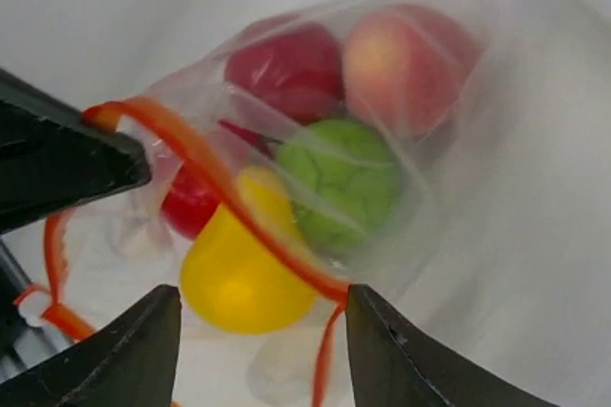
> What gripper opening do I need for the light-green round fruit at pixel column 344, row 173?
~0.062 meters
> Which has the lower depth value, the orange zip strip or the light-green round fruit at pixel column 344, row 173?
The orange zip strip
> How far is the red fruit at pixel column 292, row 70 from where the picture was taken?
~0.315 meters
